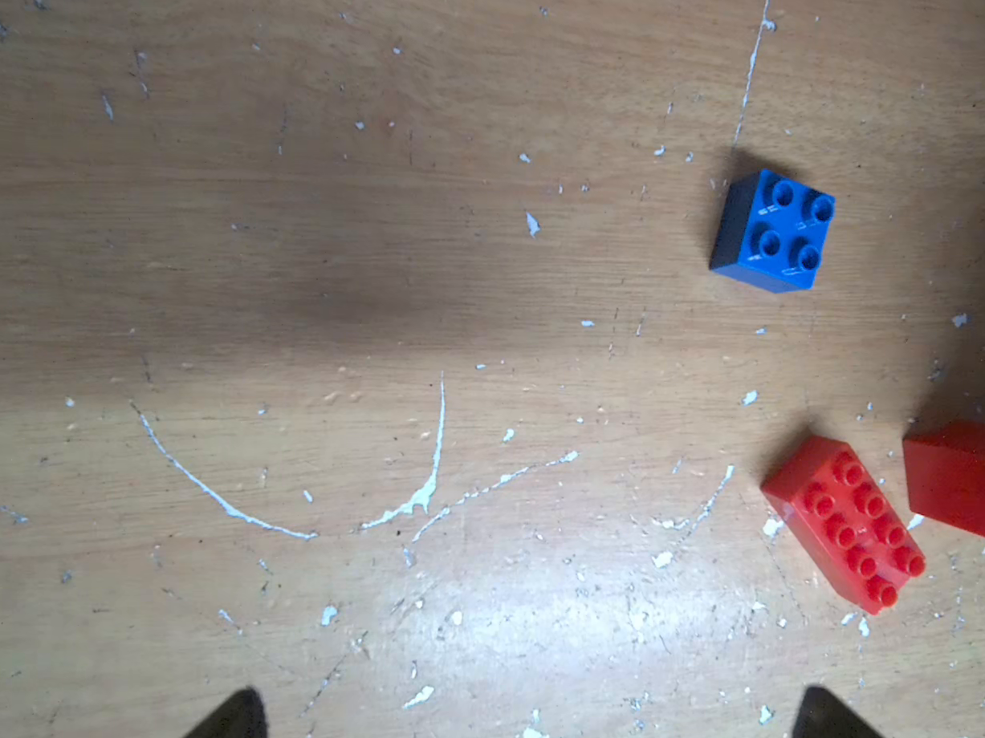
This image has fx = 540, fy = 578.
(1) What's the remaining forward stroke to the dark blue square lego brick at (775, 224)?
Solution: 0.14m
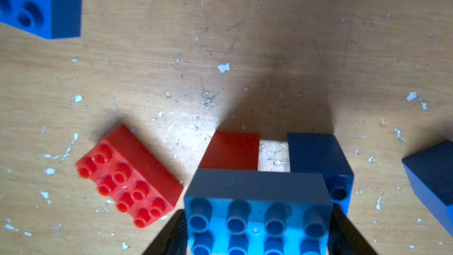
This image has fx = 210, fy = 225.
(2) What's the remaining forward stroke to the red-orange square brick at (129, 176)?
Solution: 0.04m
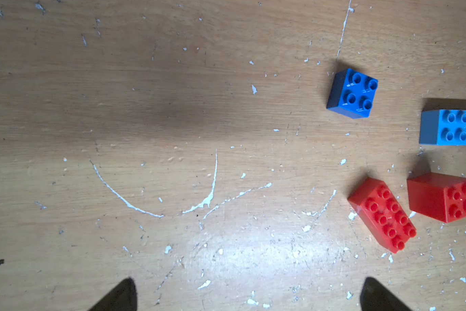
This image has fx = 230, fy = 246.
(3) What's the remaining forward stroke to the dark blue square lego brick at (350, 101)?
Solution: 0.14m
